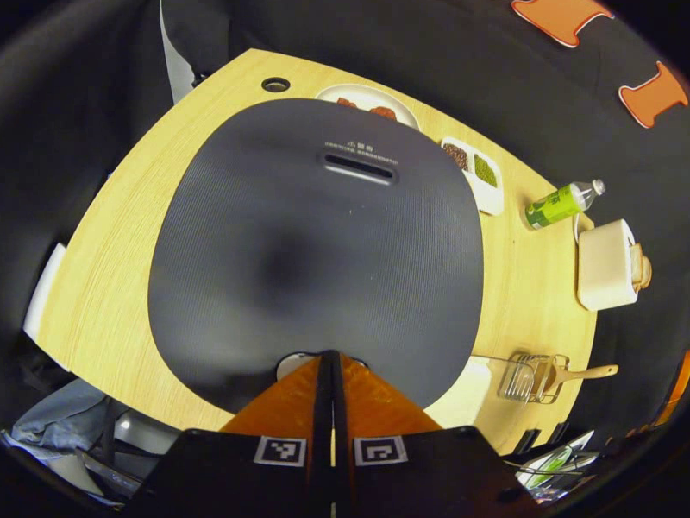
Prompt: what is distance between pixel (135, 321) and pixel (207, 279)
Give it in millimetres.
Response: about 245mm

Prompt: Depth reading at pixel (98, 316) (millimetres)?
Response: about 254mm

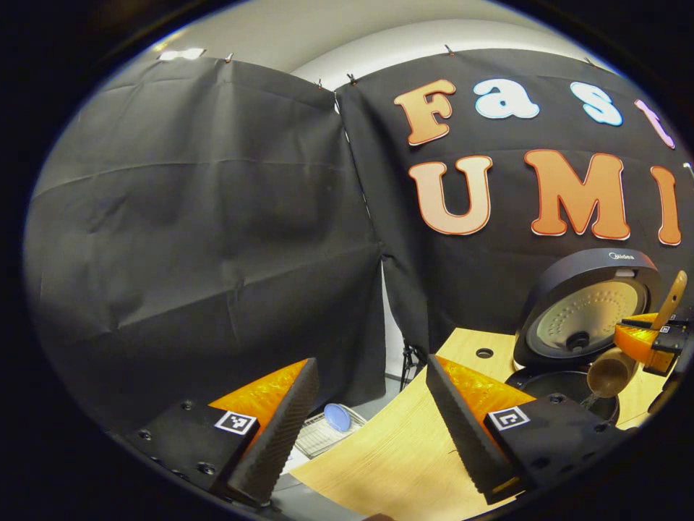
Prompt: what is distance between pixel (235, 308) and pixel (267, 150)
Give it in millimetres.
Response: about 551mm

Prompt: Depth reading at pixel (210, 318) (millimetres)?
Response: about 463mm

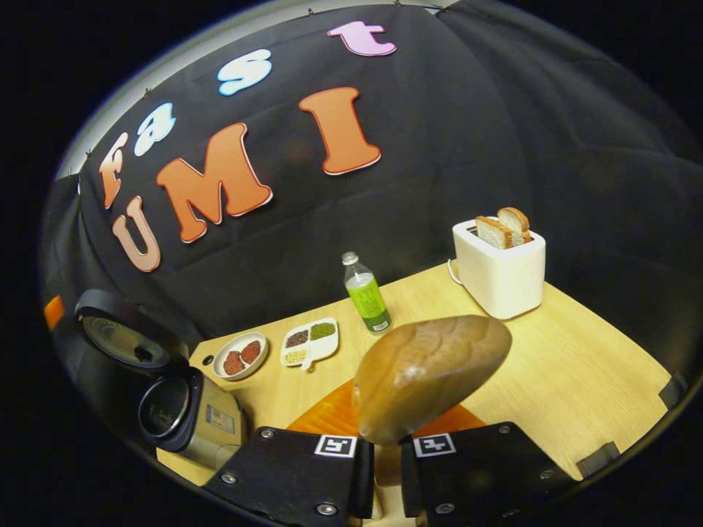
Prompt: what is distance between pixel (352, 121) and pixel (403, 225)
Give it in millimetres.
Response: about 370mm

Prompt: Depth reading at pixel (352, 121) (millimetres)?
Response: about 518mm

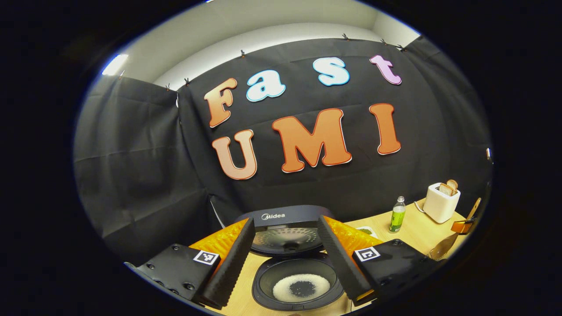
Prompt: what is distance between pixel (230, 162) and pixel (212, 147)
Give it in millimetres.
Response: about 220mm

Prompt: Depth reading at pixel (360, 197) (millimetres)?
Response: about 644mm

